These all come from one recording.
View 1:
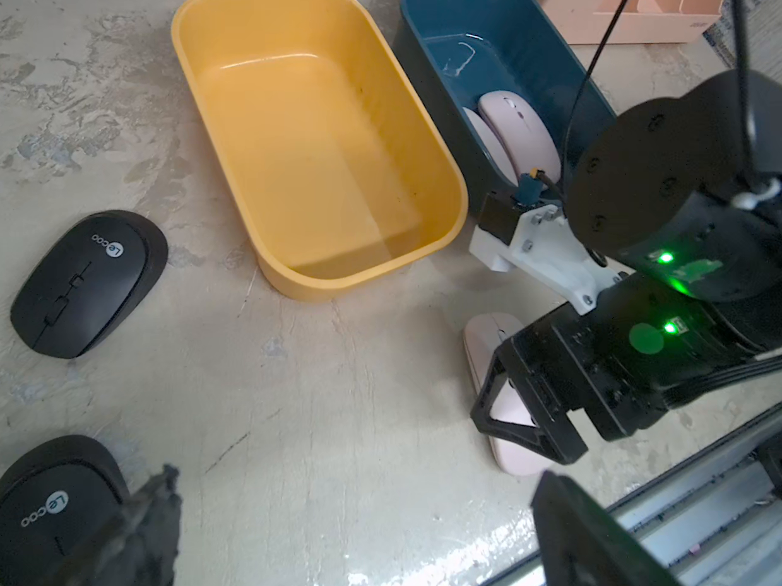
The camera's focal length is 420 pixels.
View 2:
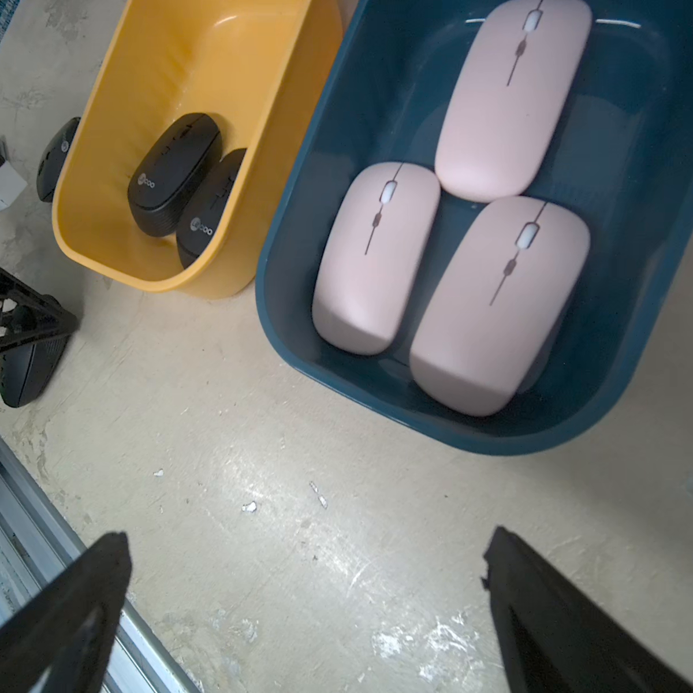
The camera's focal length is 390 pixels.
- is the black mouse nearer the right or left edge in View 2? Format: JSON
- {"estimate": "left"}
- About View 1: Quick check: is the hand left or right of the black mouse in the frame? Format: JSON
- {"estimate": "right"}
